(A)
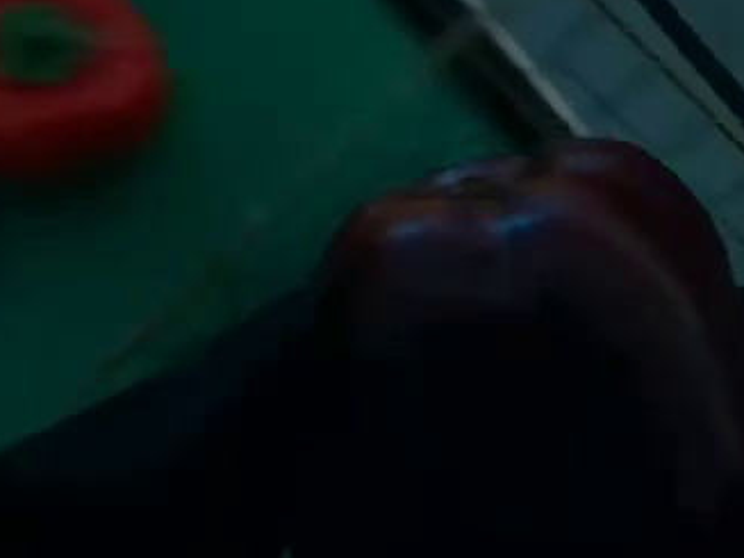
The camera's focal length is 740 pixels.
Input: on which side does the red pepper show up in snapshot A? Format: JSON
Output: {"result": "left"}
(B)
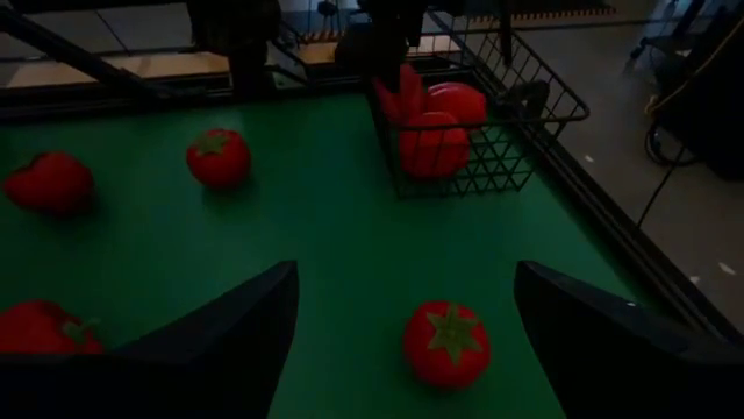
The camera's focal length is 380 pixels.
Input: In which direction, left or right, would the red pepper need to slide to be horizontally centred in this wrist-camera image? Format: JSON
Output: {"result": "right"}
